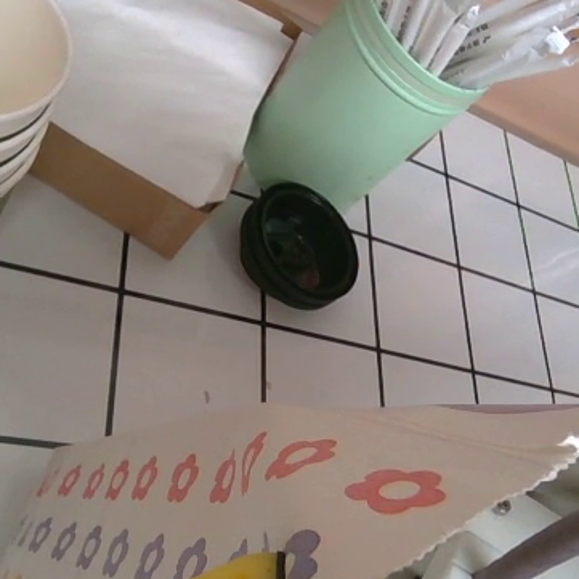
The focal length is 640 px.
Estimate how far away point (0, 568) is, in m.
0.282
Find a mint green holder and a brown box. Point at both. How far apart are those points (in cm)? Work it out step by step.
Mint green holder: pixel (355, 105), depth ≈ 39.3 cm
Brown box: pixel (89, 177), depth ≈ 37.0 cm
Gap in the image plane ≈ 16.7 cm
Depth gap = 39.3 - 37.0 = 2.3 cm
Distance = sqrt(gap in the image plane^2 + depth gap^2) = sqrt(16.7^2 + 2.3^2) = 16.9 cm
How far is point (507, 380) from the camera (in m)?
0.548
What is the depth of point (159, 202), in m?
0.372
